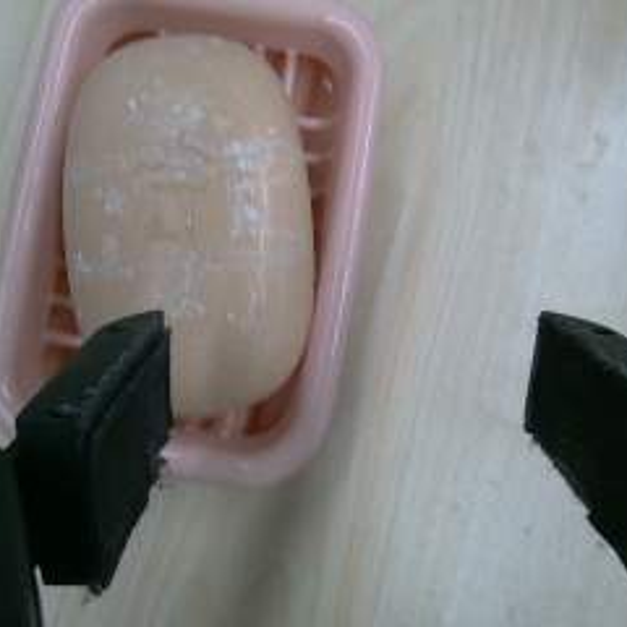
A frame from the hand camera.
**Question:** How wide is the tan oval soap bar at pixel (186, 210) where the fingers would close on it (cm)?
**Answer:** 5.5cm

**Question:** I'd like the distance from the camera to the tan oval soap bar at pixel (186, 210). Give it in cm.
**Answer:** 12.4cm

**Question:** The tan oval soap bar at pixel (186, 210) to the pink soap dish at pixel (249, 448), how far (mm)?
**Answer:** 56mm

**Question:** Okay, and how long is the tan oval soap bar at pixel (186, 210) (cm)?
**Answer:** 8.8cm

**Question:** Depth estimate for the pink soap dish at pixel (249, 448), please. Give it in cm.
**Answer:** 13.3cm

